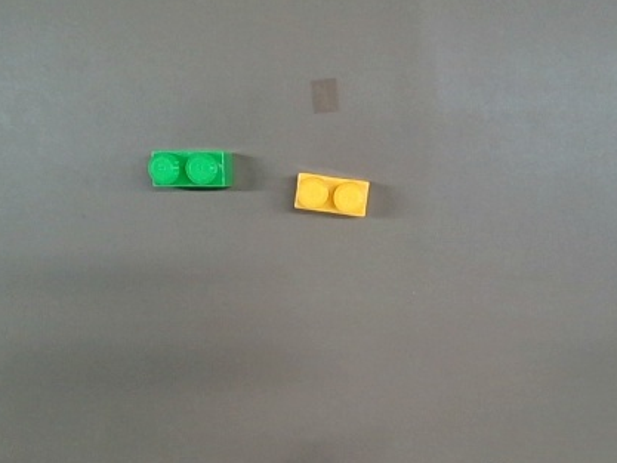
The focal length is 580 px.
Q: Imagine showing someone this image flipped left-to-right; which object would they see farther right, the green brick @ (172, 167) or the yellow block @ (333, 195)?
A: The green brick.
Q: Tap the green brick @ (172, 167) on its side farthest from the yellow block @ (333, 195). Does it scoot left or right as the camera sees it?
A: Right.
